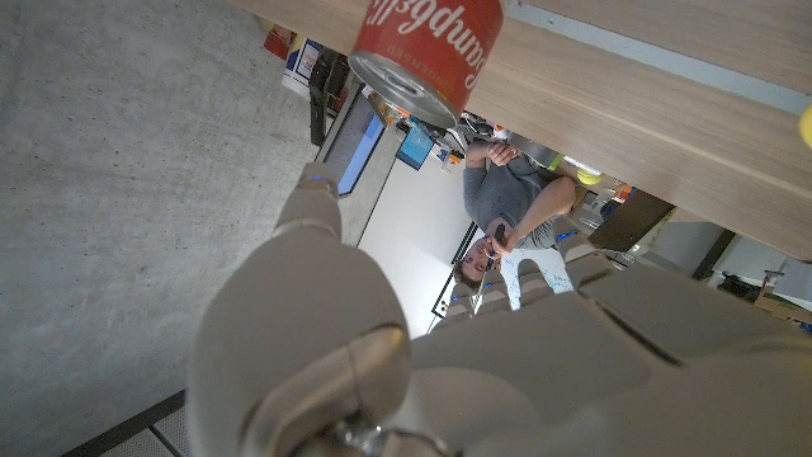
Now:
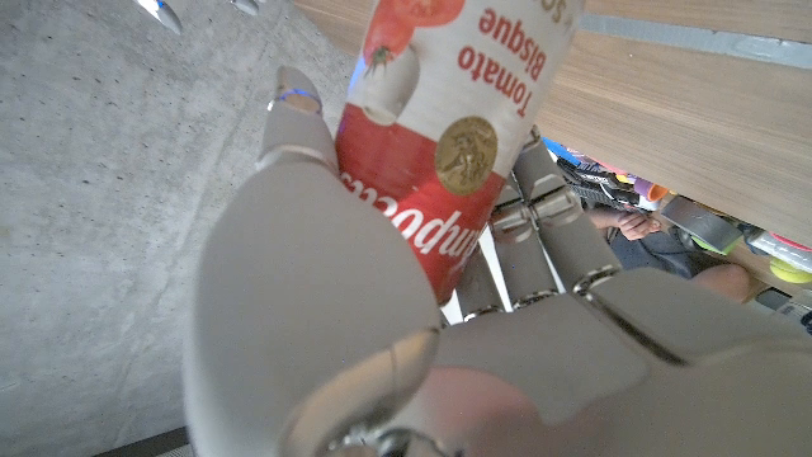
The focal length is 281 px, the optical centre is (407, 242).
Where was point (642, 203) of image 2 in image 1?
[495, 134]
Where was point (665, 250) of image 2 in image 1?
[524, 172]
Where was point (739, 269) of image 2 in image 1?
[568, 180]
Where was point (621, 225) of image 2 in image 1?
[490, 154]
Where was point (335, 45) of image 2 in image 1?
out of view
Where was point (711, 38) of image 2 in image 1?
out of view
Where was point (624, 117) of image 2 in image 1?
hidden
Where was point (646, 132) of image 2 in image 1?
hidden
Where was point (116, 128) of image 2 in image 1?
out of view
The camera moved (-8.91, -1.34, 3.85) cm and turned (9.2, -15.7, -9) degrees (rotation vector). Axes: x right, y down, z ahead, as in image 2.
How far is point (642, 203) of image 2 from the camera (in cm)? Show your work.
In image 1: (495, 134)
Lens distortion: small, but non-square pixels can throw off triangulation
Depth ~ 76.3 cm
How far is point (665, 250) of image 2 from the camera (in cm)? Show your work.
In image 1: (524, 172)
Lens distortion: small
Corrected for the turn = (524, 172) rotated by (-9.2, 15.7, 9) degrees = (632, 239)
Shift in x = 632 - 665 = -33 px
Pixels from centre = 632 - 407 = 225 px
Depth = (focal length * move right - pixels from centre * move ahead) / shift = (281 * (-8.91) - 225 * 3.85) / (-33) = (-2503.71 - 866.25) / (-33) = -3369.96 / (-33) = 102.1 cm
